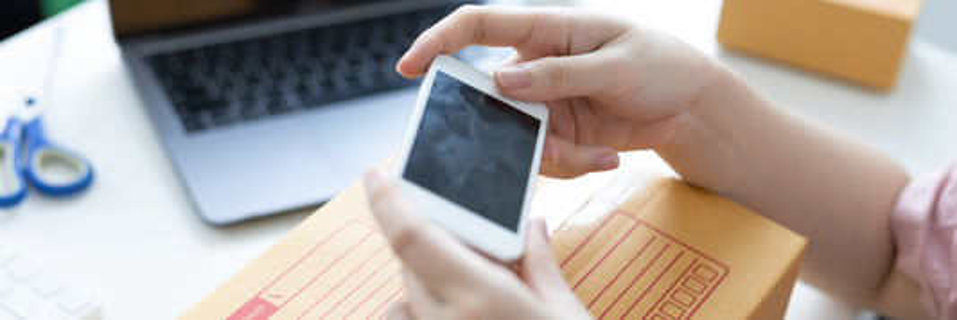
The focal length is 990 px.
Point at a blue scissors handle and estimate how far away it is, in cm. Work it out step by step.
Pixel: (52, 159)
Opposite edges: (26, 128), (79, 189)
Apparent size = √((79 - 26)² + (189 - 128)²) = 81 px
Real size ≈ 5.7 cm
Distance from the camera = focal length · real size / apparent size = 990 · 5.7 / 81 = 69.7 cm
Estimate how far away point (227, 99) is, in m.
0.769
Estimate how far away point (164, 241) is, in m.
0.664
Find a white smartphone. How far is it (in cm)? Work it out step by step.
Pixel: (473, 157)
Opposite edges: (446, 56), (500, 259)
Apparent size = √((500 - 446)² + (259 - 56)²) = 210 px
Real size ≈ 10.8 cm
Distance from the camera = focal length · real size / apparent size = 990 · 10.8 / 210 = 50.9 cm
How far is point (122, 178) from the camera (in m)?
0.708
